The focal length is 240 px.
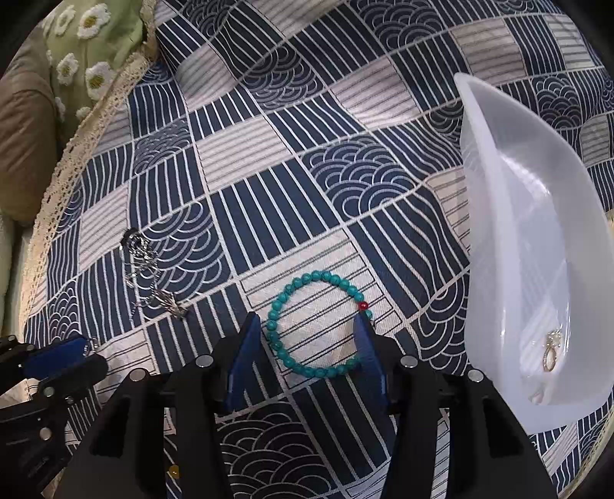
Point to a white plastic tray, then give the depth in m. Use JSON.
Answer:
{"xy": [480, 214], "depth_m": 0.123}

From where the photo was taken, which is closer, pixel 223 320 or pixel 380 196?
pixel 223 320

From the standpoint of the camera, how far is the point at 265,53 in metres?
0.180

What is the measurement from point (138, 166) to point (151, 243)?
0.345 feet

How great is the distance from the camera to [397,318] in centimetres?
12.5

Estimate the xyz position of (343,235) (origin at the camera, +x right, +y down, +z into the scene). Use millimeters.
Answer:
(24, -13, 148)

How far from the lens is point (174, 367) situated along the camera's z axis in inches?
4.61

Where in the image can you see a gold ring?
[550, 351]

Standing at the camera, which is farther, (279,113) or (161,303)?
(279,113)

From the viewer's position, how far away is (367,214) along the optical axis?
155 mm

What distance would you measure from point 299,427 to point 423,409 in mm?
83

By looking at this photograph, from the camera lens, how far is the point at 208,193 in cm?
16.6

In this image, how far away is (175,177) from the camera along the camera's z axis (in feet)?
0.573

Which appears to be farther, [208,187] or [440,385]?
[208,187]

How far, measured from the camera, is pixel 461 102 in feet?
0.544

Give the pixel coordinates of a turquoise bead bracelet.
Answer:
(317, 329)

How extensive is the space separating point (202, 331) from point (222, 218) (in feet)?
0.252

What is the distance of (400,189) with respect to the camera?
16.3 centimetres

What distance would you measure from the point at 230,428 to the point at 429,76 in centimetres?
32.9

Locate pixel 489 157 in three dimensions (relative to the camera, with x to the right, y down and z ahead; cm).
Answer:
(9.9, -5.3, 9.1)
